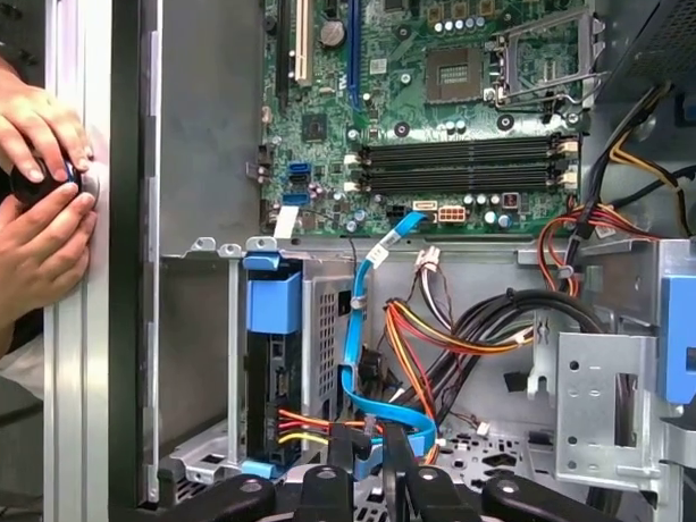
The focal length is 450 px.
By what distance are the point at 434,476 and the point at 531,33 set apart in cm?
32.2

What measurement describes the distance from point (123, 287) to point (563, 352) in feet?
0.699

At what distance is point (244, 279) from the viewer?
23.9 cm

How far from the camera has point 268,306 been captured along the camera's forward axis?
0.743 feet

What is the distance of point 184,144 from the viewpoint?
0.971 feet

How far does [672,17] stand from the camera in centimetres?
21.3

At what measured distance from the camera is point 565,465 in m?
0.181

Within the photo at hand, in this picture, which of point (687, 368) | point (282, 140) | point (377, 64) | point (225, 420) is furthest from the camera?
point (282, 140)

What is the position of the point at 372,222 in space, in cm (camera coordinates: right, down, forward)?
(2.0, -3.0, 35.6)

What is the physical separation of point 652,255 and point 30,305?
21.12 inches

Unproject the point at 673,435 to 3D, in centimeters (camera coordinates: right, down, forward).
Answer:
(12.3, 6.6, 16.9)

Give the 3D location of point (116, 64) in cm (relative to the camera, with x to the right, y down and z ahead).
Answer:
(-12.2, -10.4, 23.5)

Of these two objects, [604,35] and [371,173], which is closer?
[604,35]

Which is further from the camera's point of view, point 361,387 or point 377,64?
point 377,64

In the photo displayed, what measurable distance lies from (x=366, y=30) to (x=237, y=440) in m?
0.315

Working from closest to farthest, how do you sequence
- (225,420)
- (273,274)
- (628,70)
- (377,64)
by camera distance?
(273,274)
(628,70)
(225,420)
(377,64)

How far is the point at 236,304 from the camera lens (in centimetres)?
23.5

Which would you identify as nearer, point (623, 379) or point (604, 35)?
point (623, 379)

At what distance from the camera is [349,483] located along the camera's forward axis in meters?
0.101

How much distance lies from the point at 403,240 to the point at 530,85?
143 millimetres

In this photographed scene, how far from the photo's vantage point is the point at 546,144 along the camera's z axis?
12.32 inches

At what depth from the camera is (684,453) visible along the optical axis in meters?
0.165

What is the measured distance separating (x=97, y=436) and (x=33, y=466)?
1385mm
